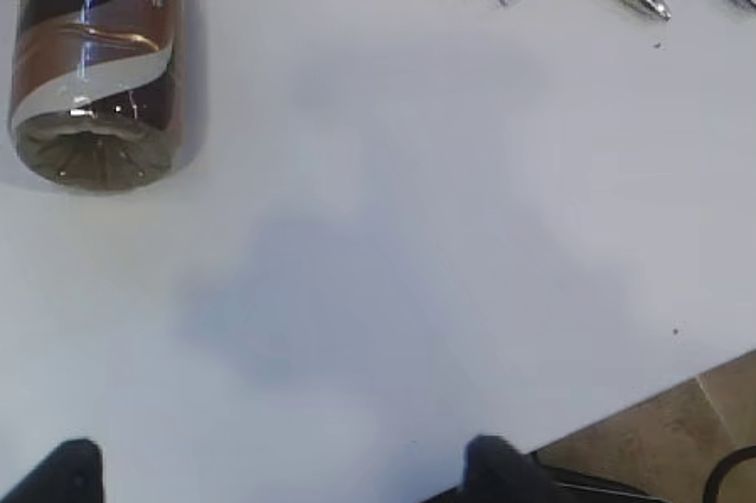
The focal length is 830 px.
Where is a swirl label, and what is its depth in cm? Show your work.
Position in the image: (95, 46)
Opposite edges: (18, 15), (176, 17)
Span in the image = sqrt((176 - 18)**2 + (17 - 15)**2) = 158 px
Physical span ~ 5.3 cm
Distance from the camera = focal length * physical span / span in the image = 830 * 5.3 / 158 = 27.8 cm
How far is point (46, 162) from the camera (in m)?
0.288
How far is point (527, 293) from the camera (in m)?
0.325
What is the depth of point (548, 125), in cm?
34.5
